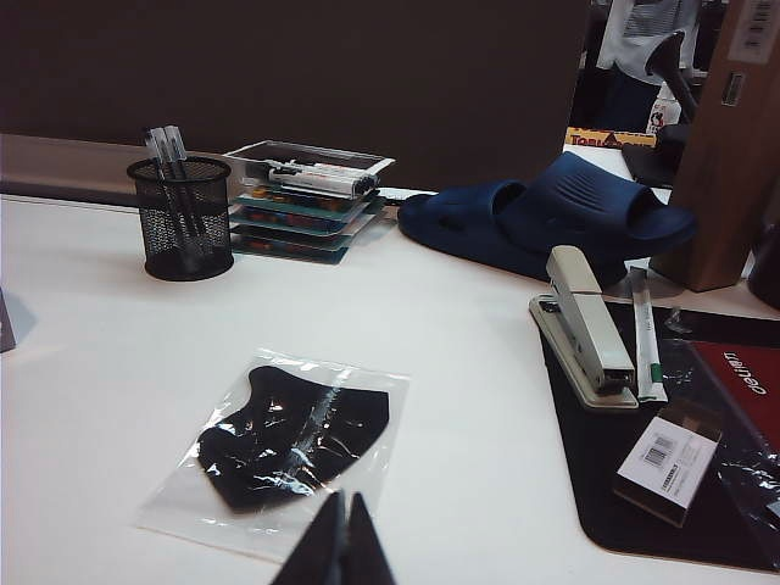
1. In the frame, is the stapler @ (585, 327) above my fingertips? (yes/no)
yes
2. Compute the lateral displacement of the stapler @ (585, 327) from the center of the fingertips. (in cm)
right 14.1 cm
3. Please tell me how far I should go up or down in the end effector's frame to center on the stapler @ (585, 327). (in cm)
down 15.2 cm
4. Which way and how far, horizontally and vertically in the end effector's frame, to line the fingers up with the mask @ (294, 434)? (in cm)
left 5.9 cm and down 17.7 cm
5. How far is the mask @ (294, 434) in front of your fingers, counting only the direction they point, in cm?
18.6 cm
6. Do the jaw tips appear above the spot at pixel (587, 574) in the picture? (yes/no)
yes
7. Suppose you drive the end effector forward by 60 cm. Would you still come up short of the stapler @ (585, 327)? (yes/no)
no
